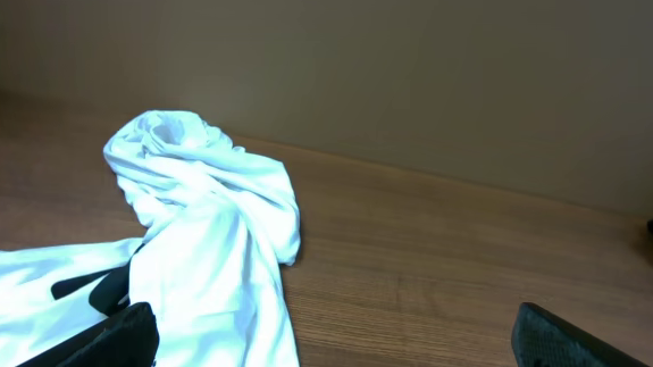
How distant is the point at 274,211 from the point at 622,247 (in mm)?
527

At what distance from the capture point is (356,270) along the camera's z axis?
0.377 meters

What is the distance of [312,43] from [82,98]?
1.245ft

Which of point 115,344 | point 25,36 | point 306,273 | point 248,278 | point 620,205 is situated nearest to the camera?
point 115,344

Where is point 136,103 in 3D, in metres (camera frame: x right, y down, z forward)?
(-0.302, -0.126, 0.597)

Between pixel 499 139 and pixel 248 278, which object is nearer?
pixel 248 278

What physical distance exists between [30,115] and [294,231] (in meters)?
0.450

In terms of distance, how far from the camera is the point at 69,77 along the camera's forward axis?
0.582 metres

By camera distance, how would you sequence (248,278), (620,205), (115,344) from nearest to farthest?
1. (115,344)
2. (248,278)
3. (620,205)

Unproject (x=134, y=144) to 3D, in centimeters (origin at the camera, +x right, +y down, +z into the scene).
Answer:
(-24.2, -4.9, 47.2)

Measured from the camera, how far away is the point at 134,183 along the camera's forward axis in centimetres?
42.0

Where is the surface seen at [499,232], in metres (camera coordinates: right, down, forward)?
(0.241, 0.068, 0.503)

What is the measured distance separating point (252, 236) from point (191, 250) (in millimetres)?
62

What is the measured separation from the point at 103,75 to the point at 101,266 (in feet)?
1.320

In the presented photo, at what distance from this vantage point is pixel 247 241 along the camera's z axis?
0.321 meters

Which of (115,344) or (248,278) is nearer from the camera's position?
(115,344)

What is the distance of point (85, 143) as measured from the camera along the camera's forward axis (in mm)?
498

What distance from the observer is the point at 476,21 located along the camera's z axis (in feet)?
1.659

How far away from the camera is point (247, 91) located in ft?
1.895

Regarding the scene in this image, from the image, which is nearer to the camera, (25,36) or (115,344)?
(115,344)

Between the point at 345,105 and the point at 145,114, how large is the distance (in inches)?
11.47

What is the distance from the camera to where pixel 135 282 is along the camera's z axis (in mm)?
262

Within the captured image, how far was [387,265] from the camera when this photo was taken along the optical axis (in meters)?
0.394
